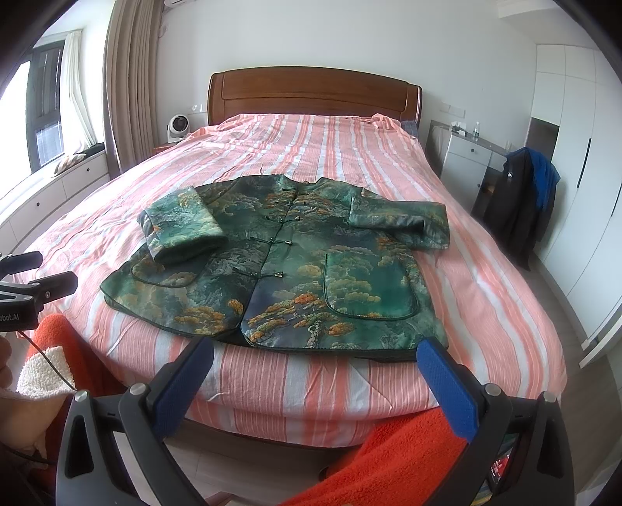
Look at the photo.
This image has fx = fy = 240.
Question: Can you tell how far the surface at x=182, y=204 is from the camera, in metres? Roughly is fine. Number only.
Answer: 0.44

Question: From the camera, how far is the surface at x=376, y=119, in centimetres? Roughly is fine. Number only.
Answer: 168

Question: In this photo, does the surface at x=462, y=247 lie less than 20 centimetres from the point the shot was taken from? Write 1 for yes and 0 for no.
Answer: 0

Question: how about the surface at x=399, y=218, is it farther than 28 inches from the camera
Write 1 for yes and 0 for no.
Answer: 0

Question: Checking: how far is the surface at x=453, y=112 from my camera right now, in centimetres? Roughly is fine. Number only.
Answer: 177

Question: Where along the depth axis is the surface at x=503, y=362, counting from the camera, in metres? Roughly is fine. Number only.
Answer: 0.27

